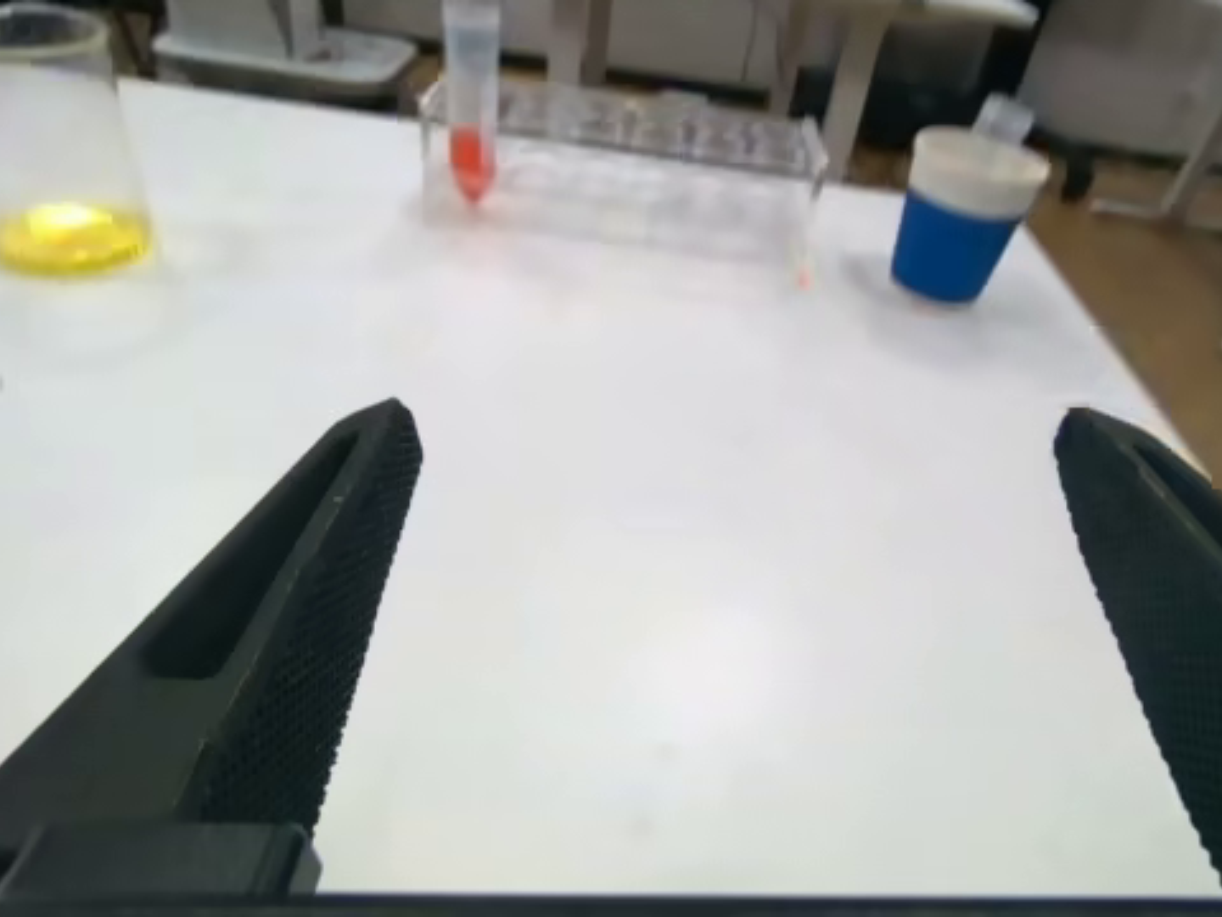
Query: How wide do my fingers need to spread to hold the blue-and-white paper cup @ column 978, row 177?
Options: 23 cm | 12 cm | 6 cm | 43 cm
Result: 6 cm
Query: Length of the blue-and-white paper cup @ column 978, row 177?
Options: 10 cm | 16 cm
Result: 10 cm
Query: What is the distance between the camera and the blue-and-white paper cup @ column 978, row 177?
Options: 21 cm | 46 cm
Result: 46 cm
